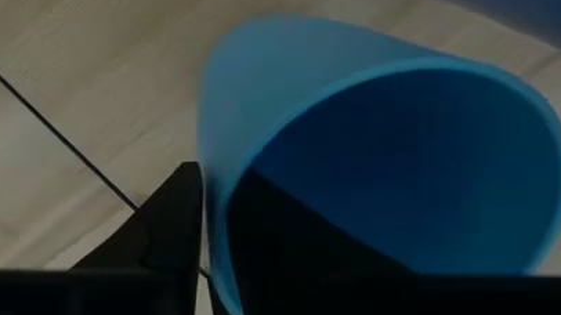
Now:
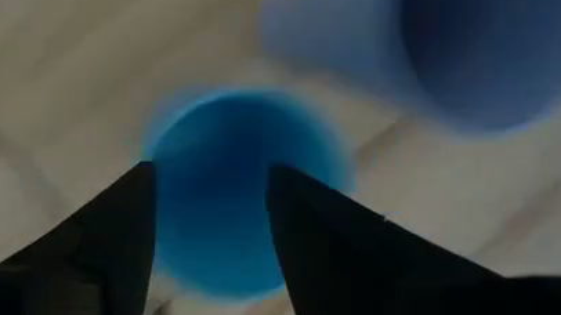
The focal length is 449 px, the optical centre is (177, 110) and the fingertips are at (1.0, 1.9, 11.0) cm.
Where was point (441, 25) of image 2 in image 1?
out of view
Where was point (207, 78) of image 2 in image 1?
[291, 9]
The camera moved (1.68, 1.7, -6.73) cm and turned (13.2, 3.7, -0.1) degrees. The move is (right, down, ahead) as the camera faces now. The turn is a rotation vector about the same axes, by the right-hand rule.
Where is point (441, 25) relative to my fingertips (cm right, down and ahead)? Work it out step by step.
Match in image 1: out of view, so can't triangulate
Estimated depth ≈ 18.1 cm
Right of the camera ≈ 10.8 cm
Down from the camera ≈ -3.5 cm
From the fingertips = (right, down, depth) - fingertips = (10.8, -3.5, 18.1) - (1.0, 1.9, 11.0) = (9.8, -5.4, 7.1) cm
Between the fingers? no
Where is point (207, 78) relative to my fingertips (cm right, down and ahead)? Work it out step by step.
Match in image 1: (291, 9)
Lens distortion: small
Without the rotation = (291, 9) rotated by (-13.2, -3.7, 0.1) degrees = (258, 115)
Parallax in x = 258 - 207 = 51 px
Pixels from centre = 258 - 177 = 81 px
Depth = (focal length × move right - pixels from centre × move ahead) / parallax = (449 × 1.68 - 81 × (-6.73)) / 51 = (754.32 - (-545.13)) / 51 = 1299.45 / 51 = 25.5 cm
Right of the camera = (x - centre x) × depth / focal length = (207 - 177) × 25.5 / 449 = 1.7 cm
Down from the camera = (y - centre y) × depth / focal length = (78 - 110) × 25.5 / 449 = -1.8 cm
From the fingertips = (right, down, depth) - fingertips = (1.7, -1.8, 25.5) - (1.0, 1.9, 11.0) = (0.7, -3.7, 14.5) cm
Between the fingers? no
